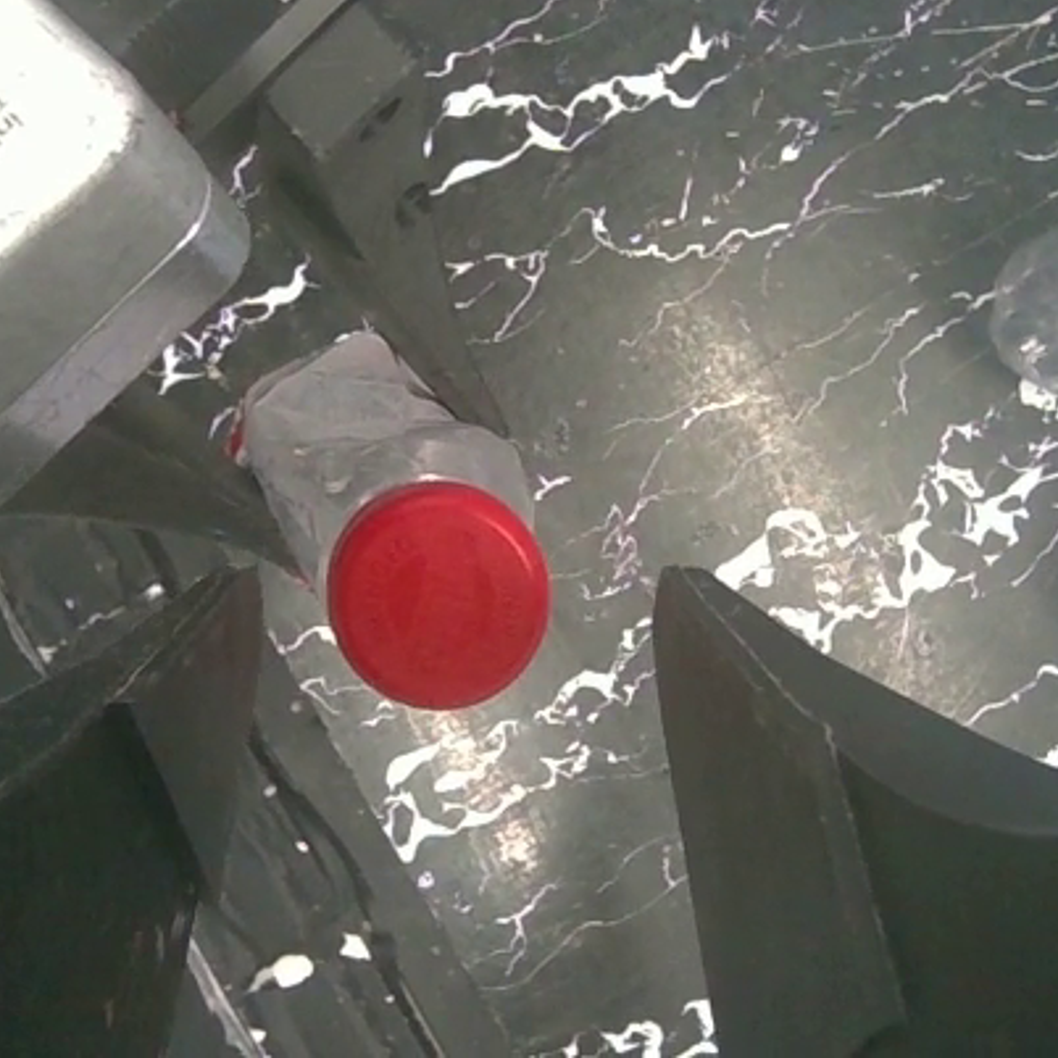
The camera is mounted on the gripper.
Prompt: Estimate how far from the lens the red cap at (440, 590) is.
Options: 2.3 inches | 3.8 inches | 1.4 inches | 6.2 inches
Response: 6.2 inches

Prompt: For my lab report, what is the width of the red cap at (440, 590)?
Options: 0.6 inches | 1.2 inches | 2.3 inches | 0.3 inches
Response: 1.2 inches

